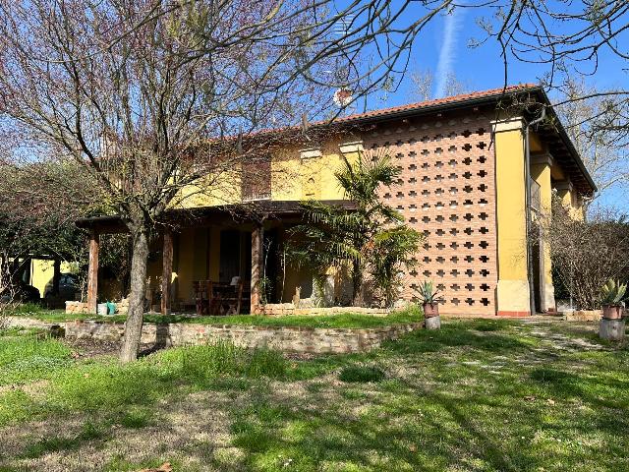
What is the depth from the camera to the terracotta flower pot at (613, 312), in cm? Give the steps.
Opposite edges: (602, 311), (623, 311)
Physical span parallel to the image plane ≈ 33.7 cm
Span in the image = 623 - 602 = 21 px
Focal length ≈ 510 px
Depth = focal length * physical span / span in the image = 510 * 33.7 / 21 = 818.4 cm
